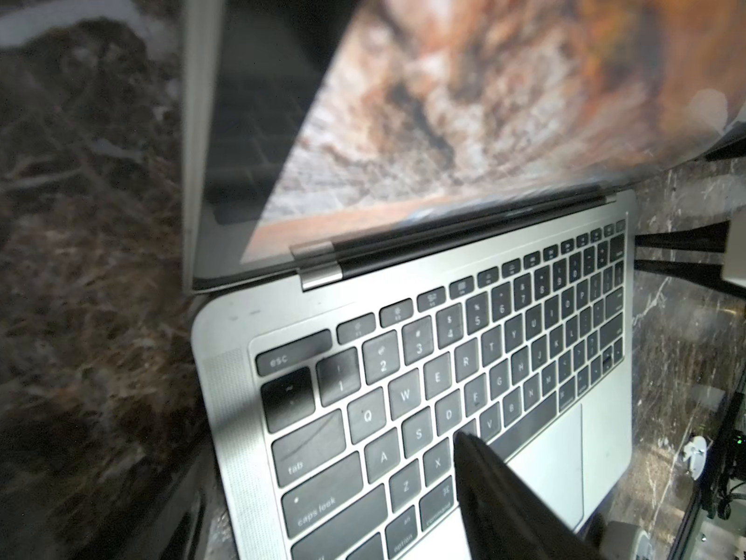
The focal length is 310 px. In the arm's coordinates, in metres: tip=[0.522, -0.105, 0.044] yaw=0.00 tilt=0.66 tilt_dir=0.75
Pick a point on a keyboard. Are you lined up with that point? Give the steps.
Keyboard: at (478, 356)
Where the gripper would land, going straight down: (315, 427)
Gap right in the image ≈ 0.090 m
Gap up in the image ≈ 0.009 m
Image right, in the arm's axes = (cos(yaw), sin(yaw)) = (cos(0.00), sin(0.00)) = (1.000, 0.000)
Image up, in the arm's axes = (-sin(yaw), cos(yaw)) = (0.000, 1.000)
Move = gap right · image right + gap up · image up = 0.090 · (1.000, 0.000) + 0.009 · (0.000, 1.000) = (0.090, 0.009) m
Goal = tip + move = (0.522, -0.105) + (0.090, 0.009) = (0.612, -0.096) m
Length of the move = √(0.090² + 0.009²) = 0.090 m
Lined up (within 0.02 m)? 0.090 ≥ 0.02, so no
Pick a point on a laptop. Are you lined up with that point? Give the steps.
Laptop: at (419, 306)
Where the gripper would land, going straight down: (315, 427)
Gap right in the image ≈ 0.049 m
Gap up in the image ≈ 0.035 m
Image right, in the arm's axes = (cos(yaw), sin(yaw)) = (cos(0.00), sin(0.00)) = (1.000, 0.000)
Image up, in the arm's axes = (-sin(yaw), cos(yaw)) = (0.000, 1.000)
Move = gap right · image right + gap up · image up = 0.049 · (1.000, 0.000) + 0.035 · (0.000, 1.000) = (0.049, 0.035) m
Goal = tip + move = (0.522, -0.105) + (0.049, 0.035) = (0.571, -0.070) m
Length of the move = √(0.049² + 0.035²) = 0.060 m
Lined up (within 0.02 m)? 0.060 ≥ 0.02, so no
